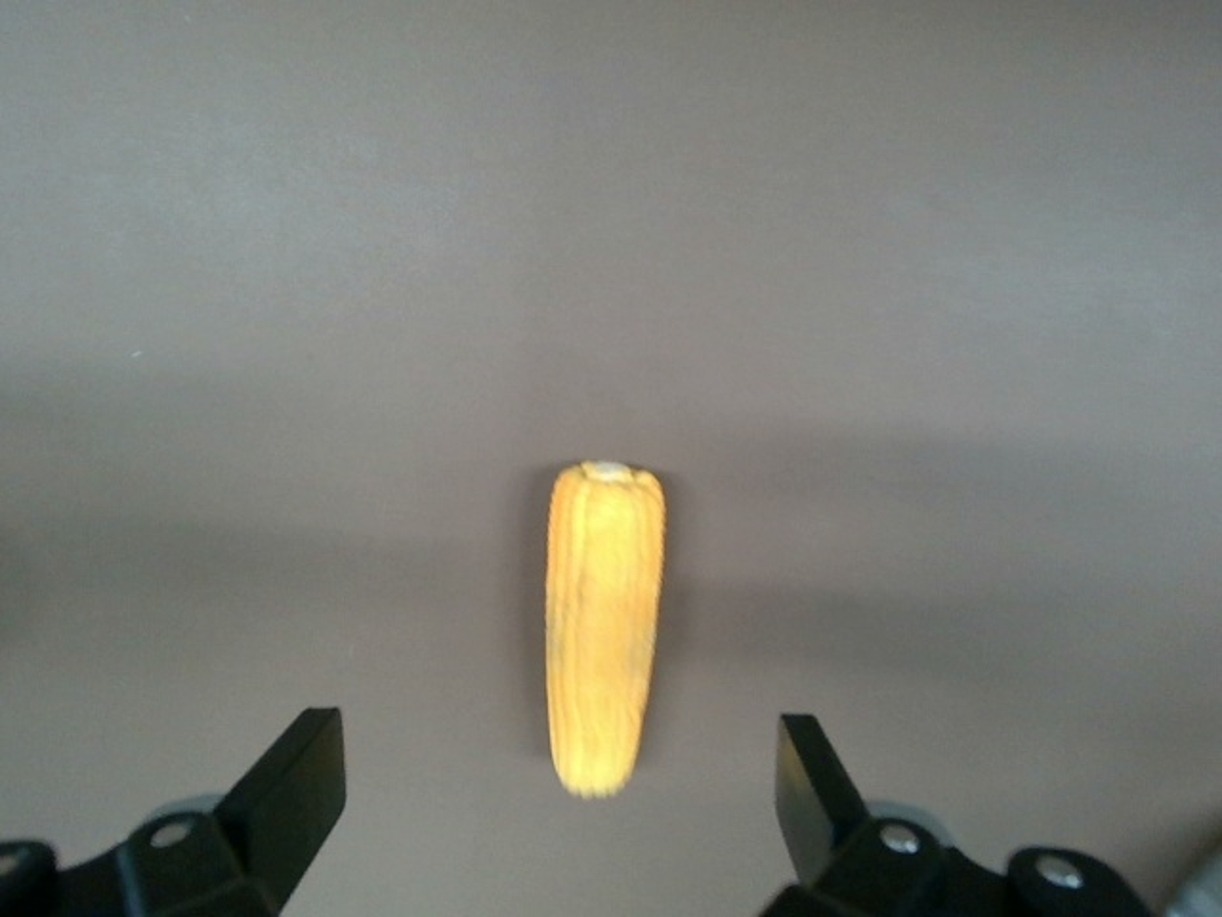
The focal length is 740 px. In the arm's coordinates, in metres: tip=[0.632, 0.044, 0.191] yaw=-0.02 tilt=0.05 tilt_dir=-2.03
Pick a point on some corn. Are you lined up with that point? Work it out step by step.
Corn: at (608, 507)
Going straight down, the gripper lands at: (594, 547)
Offset right in the picture ~ 0.006 m
Offset up in the picture ~ 0.017 m
Picture right, in the arm's axes = (cos(yaw), sin(yaw)) = (cos(-0.02), sin(-0.02)) = (1.000, -0.020)
Picture up, in the arm's axes = (-sin(yaw), cos(yaw)) = (0.020, 1.000)
Move = offset right * picture right + offset up * picture up = 0.006 * (1.000, -0.020) + 0.017 * (0.020, 1.000) = (0.006, 0.017) m
Goal = tip + move = (0.632, 0.044) + (0.006, 0.017) = (0.638, 0.061) m
Length of the move = sqrt(0.006**2 + 0.017**2) = 0.018 m
Lined up (within 0.02 m)? 0.018 < 0.02, so yes
